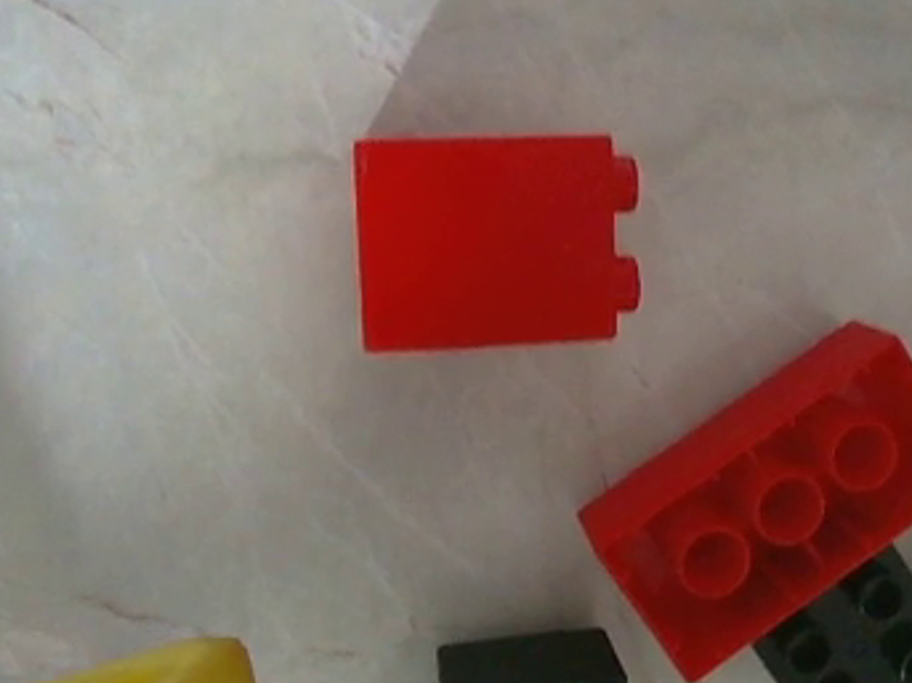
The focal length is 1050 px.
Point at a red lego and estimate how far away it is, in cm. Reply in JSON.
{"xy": [761, 508], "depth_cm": 18.4}
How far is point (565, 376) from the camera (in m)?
0.192
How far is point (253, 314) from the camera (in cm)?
18.1
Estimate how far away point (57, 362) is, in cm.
17.6
